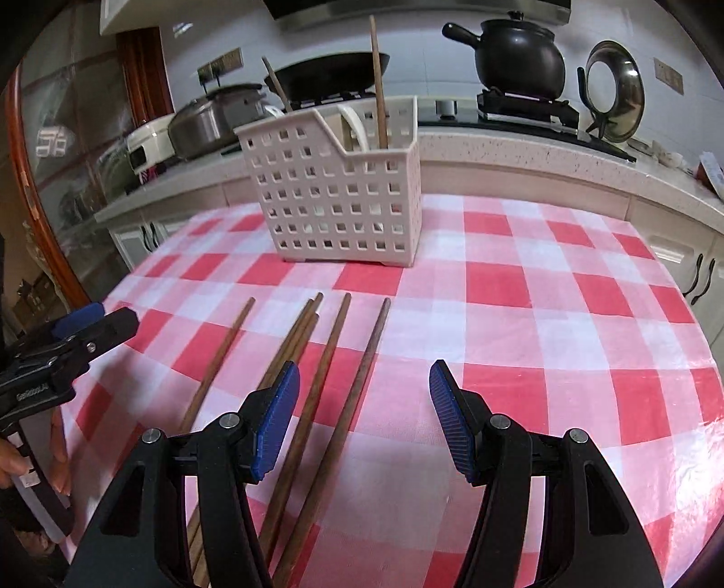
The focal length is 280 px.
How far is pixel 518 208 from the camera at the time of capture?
323 millimetres

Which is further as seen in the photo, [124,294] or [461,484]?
[124,294]

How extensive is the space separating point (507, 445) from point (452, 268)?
0.195 m

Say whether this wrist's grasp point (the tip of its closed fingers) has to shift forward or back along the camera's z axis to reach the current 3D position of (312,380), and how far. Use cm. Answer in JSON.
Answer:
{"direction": "forward", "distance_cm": 4.5}

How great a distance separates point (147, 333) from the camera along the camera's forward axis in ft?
0.767

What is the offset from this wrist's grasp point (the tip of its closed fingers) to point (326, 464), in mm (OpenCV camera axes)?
(-21, 52, 1)

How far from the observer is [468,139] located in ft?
0.962

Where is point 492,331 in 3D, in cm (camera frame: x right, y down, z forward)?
(9.1, 2.3, 18.3)

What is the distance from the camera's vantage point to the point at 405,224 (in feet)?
0.725

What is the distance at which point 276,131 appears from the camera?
18.8 centimetres

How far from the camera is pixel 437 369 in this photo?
11.5 centimetres

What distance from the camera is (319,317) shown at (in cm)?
21.7

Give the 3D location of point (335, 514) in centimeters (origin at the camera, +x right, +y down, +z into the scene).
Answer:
(-1.4, 10.7, 10.8)

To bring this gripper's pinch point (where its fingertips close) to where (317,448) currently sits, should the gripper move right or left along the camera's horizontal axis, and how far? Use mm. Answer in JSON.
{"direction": "left", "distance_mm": 27}

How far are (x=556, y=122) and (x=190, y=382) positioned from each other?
0.707 m

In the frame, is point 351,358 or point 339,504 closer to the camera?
point 339,504

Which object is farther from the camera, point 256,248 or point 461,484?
point 256,248

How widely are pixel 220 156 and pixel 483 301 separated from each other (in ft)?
1.951

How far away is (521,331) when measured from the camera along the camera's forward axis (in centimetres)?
17.8

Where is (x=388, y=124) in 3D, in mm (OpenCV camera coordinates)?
(24, -169, 231)

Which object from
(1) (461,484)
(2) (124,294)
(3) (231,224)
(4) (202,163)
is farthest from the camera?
(4) (202,163)

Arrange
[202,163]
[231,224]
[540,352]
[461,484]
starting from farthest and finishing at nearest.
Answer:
[202,163]
[231,224]
[540,352]
[461,484]

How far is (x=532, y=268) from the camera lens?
0.228m

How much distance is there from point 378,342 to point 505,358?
0.088 m

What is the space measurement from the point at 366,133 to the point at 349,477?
0.280 metres

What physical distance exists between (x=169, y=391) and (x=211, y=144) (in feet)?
2.535

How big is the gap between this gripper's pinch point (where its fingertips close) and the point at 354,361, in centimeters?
5.4
